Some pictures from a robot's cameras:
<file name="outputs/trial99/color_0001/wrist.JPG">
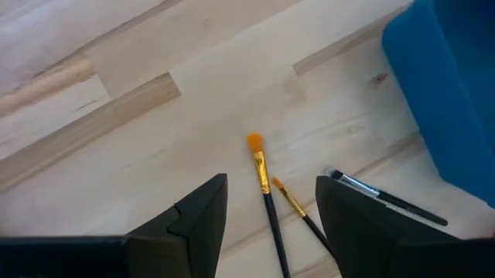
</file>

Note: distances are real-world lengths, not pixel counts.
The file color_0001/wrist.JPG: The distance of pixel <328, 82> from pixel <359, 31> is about 5 centimeters.
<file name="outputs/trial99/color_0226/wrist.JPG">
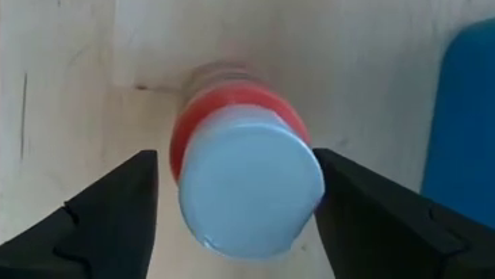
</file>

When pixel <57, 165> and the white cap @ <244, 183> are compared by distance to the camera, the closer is the white cap @ <244, 183>.
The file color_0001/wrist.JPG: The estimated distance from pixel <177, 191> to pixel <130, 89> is 10 centimeters.
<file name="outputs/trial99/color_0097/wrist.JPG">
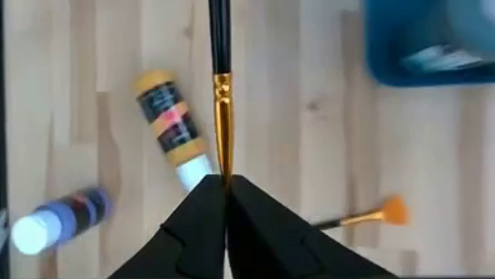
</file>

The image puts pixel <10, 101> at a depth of 37 centimeters.
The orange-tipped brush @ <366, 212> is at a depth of 34 centimeters.
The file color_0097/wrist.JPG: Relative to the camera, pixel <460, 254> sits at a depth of 33 centimeters.
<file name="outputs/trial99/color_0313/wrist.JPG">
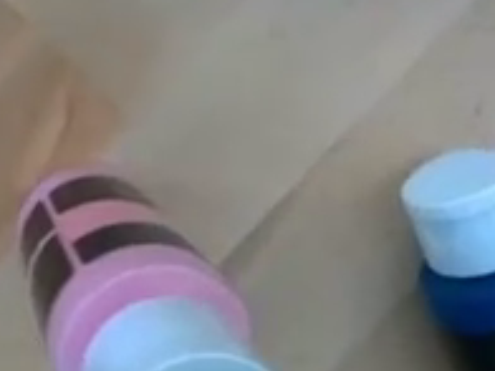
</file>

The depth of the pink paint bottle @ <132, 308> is 12 centimeters.
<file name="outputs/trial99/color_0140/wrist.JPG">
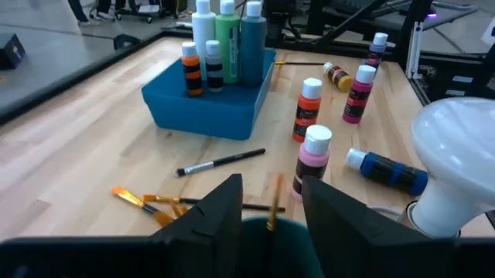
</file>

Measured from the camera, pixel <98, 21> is 386 centimeters away.
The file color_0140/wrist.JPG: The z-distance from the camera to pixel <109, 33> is 346 centimeters.
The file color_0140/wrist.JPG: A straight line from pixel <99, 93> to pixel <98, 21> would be 431 centimeters long.
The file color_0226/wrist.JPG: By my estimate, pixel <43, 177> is 18 centimeters from the camera.
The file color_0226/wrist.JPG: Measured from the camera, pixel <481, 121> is 15 centimeters away.
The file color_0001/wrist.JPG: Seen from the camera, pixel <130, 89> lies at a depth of 21 centimeters.
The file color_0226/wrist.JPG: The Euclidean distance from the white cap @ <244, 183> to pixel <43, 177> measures 13 centimeters.
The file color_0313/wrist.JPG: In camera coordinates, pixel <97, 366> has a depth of 11 centimeters.
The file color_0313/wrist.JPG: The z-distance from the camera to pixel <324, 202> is 22 centimeters.
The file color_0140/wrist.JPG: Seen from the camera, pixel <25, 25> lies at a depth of 362 centimeters.
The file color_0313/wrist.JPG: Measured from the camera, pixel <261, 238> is 21 centimeters away.
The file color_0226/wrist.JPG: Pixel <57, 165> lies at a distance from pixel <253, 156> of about 13 centimeters.
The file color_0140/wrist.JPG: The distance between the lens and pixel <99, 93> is 51 centimeters.
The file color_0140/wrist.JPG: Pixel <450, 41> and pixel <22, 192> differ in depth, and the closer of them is pixel <22, 192>.
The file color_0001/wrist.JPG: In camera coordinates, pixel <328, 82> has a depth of 22 centimeters.
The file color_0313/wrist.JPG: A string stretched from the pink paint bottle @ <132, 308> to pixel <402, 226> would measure 12 centimeters.
